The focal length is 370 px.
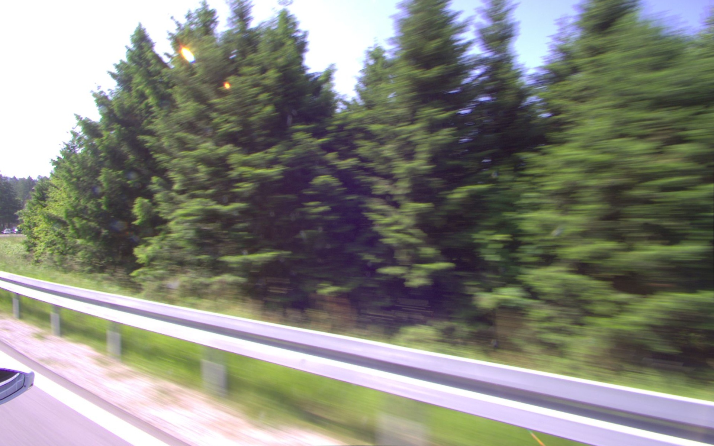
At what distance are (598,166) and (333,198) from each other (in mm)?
6380

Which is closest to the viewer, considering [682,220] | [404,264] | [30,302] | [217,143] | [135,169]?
[682,220]

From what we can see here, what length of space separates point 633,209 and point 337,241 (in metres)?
7.66

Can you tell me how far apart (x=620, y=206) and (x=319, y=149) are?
809cm

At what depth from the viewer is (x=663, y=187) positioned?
6.29 meters

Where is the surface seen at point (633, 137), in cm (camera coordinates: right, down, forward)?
(615, -198, 813)

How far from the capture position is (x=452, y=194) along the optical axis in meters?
10.1

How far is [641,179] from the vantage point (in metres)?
6.50

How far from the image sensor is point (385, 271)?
9.44m

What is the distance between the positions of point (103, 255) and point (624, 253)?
2123 centimetres

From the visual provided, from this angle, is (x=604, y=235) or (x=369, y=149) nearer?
(x=604, y=235)

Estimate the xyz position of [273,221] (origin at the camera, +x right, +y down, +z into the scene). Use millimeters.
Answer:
(-2587, -244, 11187)

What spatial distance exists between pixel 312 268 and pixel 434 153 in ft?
15.9

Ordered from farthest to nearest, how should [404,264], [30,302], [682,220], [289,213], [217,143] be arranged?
[217,143] > [289,213] > [404,264] > [30,302] > [682,220]

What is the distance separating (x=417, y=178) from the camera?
948cm

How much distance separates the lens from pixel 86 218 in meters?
17.3

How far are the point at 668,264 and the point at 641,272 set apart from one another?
0.51 m

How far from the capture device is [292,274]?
1107 centimetres

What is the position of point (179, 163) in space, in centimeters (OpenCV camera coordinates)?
(-538, -194, 1106)

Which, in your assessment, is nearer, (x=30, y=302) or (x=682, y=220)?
(x=682, y=220)

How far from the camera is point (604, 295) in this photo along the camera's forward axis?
7.01m

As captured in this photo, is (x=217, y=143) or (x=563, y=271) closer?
(x=563, y=271)

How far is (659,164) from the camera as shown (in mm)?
6499
